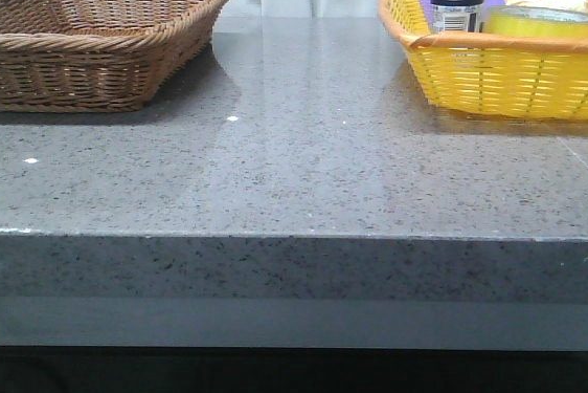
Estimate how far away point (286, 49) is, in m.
0.855
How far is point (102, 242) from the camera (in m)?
0.255
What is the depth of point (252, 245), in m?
0.254
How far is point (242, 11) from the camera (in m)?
0.837
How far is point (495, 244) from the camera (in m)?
0.252
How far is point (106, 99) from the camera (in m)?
0.394
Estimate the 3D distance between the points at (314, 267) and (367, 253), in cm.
2.8
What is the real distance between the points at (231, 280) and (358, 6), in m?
0.666
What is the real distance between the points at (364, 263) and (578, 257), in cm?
10.4
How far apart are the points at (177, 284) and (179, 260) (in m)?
0.015
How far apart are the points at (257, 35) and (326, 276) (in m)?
0.661
